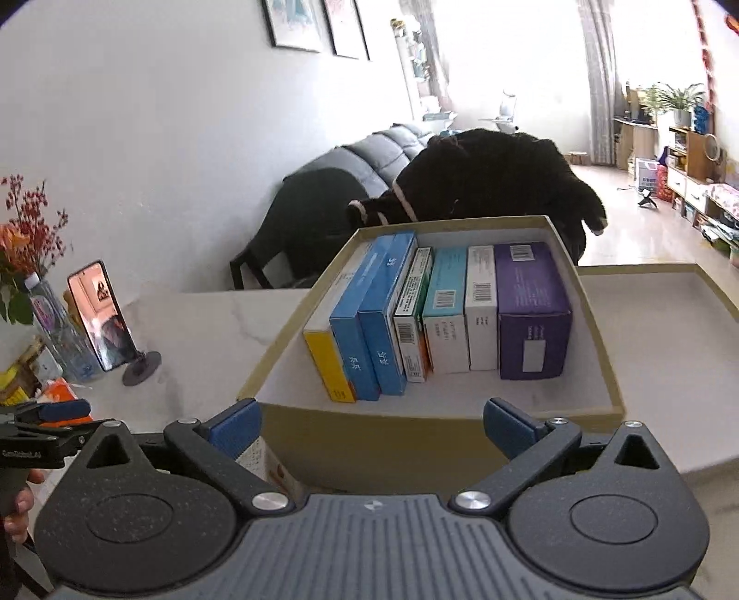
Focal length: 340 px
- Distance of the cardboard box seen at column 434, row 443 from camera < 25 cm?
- yes
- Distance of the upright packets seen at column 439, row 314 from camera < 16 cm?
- no
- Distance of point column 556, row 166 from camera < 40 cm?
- no
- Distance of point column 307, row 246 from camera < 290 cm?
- yes
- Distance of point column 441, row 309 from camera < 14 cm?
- no
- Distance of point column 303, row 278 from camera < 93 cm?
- no
